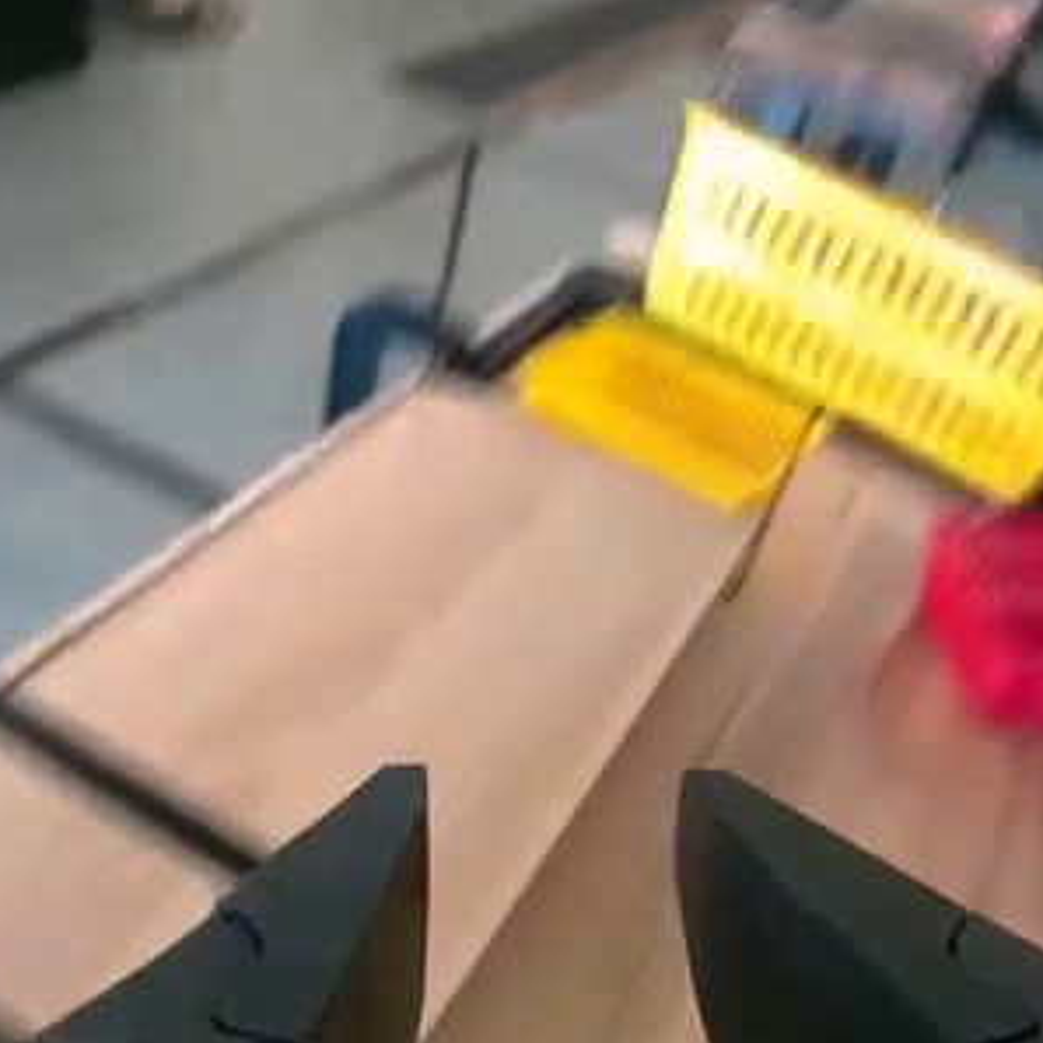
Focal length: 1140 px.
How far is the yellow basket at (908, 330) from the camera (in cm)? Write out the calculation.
Physical span ≈ 10.4 cm
Edges: (843, 419), (938, 228)
Span in the image = √((938 − 843)² + (419 − 228)²) = 213 px
Distance = focal length × physical span ÷ span in the image = 1140 × 10.4 ÷ 213 = 55.7 cm
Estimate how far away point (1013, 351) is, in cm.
51.0
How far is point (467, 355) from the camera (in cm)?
67.9
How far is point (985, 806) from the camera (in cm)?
51.2
